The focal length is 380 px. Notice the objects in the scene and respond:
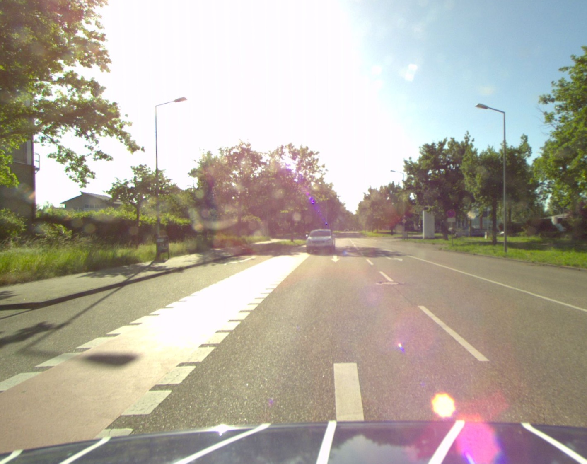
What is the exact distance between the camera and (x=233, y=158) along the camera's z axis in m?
46.3

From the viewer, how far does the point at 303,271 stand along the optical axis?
49.5 ft

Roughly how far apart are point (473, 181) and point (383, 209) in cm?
4444

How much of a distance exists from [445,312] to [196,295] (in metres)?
6.58

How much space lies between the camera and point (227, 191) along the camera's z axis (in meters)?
36.6

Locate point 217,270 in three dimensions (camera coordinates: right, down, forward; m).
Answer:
(-3.22, 1.68, 16.97)

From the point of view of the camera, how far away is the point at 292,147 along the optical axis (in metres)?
40.6

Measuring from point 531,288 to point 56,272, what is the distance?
51.5 ft

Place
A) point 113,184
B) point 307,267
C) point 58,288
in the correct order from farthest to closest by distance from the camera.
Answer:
point 113,184 > point 307,267 > point 58,288

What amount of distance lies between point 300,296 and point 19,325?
18.8 ft

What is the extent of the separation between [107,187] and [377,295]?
2000 cm

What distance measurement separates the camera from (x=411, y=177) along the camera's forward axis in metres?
42.5

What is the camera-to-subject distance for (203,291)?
36.5 ft

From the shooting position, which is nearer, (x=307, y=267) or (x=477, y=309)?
(x=477, y=309)

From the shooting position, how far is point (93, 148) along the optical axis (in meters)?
14.9

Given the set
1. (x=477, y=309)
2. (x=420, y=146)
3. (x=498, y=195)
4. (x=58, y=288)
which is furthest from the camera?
(x=420, y=146)

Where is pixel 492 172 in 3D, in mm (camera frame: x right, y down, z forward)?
(14491, -4337, 25876)

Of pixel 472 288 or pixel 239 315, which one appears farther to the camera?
pixel 472 288

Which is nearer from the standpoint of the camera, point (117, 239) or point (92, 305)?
point (92, 305)

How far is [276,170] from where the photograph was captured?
1481 inches

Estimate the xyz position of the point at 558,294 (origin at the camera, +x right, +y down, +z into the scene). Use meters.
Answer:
(6.74, 1.59, 8.85)

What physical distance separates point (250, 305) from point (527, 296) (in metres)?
6.66

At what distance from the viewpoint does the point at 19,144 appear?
48.5ft
